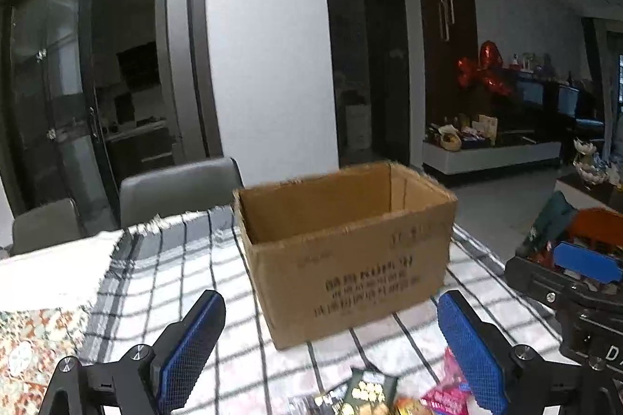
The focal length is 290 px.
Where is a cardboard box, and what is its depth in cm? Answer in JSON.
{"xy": [348, 247], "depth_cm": 27.3}
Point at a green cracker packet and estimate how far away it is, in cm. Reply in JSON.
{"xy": [367, 403], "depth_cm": 22.3}
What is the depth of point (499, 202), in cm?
217.9
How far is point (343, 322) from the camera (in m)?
0.33
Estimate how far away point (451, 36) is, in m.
2.11
